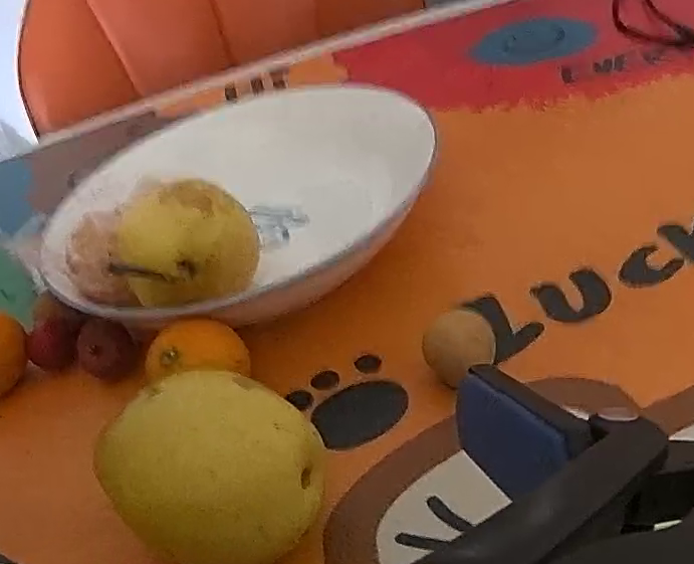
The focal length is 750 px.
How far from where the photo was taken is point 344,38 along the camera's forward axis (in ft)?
2.041

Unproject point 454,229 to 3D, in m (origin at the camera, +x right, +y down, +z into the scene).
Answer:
(0.051, -0.024, 0.354)

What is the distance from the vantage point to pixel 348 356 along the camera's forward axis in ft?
0.988

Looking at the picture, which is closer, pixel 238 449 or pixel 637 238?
pixel 238 449

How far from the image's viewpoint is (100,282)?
315 millimetres

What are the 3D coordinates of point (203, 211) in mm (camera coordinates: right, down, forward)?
(-57, -28, 295)

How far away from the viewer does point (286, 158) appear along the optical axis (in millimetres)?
421

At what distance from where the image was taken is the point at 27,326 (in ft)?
1.236

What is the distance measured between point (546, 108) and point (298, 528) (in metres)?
0.307

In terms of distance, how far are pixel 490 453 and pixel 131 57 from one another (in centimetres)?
81.5

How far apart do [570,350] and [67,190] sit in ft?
1.275

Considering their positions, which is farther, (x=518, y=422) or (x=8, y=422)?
(x=8, y=422)

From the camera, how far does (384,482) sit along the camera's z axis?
0.245m

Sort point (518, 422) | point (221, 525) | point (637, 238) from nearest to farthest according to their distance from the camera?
point (518, 422) < point (221, 525) < point (637, 238)

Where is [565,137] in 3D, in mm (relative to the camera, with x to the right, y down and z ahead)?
(122, -76, 395)

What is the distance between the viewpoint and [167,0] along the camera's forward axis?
827 millimetres

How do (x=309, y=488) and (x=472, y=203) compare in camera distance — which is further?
(x=472, y=203)

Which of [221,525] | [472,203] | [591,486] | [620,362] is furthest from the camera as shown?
[472,203]

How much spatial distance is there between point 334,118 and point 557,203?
0.140 meters

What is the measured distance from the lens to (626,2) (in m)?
0.528

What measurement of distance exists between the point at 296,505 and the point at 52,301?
19.9cm

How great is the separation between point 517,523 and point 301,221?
315mm

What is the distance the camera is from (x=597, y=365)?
261mm
